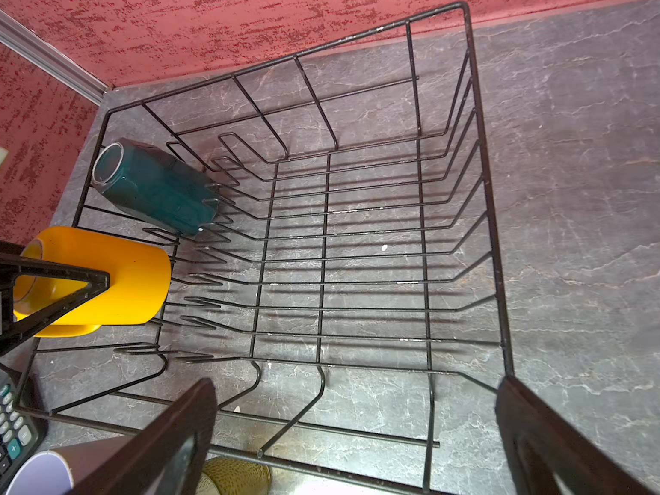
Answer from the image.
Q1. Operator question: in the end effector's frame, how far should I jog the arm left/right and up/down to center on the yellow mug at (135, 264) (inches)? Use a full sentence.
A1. The alignment correction needed for the yellow mug at (135, 264) in the end effector's frame is 8.6 in left and 2.6 in down.

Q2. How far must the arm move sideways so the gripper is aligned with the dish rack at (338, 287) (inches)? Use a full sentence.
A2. The lateral move that lines the hand up with the dish rack at (338, 287) is 0.7 in left.

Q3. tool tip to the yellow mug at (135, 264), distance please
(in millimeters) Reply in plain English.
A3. Straight-line range from the fingertips to the yellow mug at (135, 264): 290 mm.

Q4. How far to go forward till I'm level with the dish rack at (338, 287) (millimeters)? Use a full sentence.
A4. Counting only the direction the gripper points, the dish rack at (338, 287) is ahead of the jaw tips by 209 mm.

